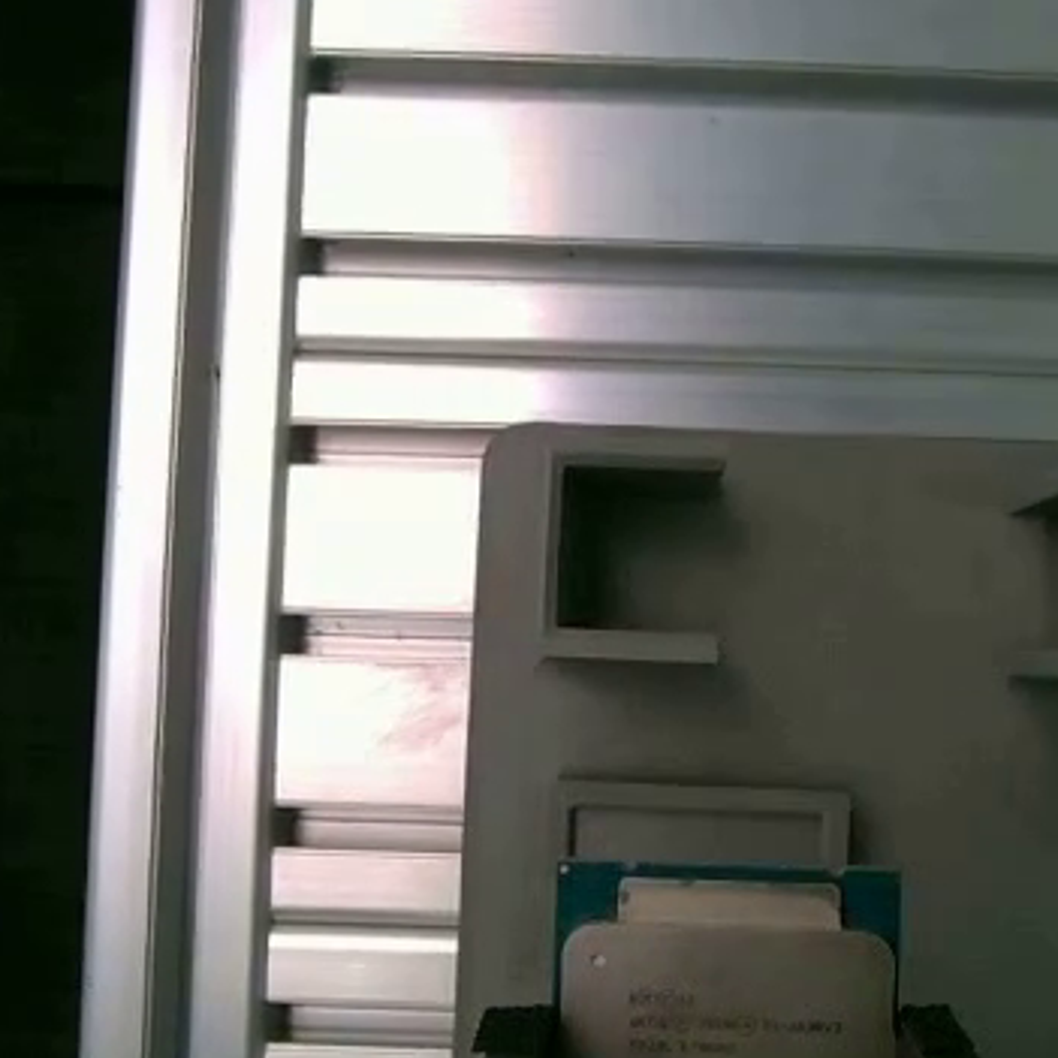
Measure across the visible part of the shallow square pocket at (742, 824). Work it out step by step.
True size: about 5.5 cm
Endpoints: (558, 818), (847, 828)
Size in pixels = sqrt((847 - 558)^2 + (828 - 818)^2) = 289 px
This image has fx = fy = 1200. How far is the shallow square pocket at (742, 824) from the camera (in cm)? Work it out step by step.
Distance from the camera = focal length * true size / size in pixels = 1200 * 5.5 / 289 = 22.8 cm
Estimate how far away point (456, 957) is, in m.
0.238
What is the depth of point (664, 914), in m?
0.155
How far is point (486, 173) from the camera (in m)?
0.254
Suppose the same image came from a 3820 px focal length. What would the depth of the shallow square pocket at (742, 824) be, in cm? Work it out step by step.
Distance from the camera = focal length * true size / size in pixels = 3820 * 5.5 / 289 = 72.7 cm
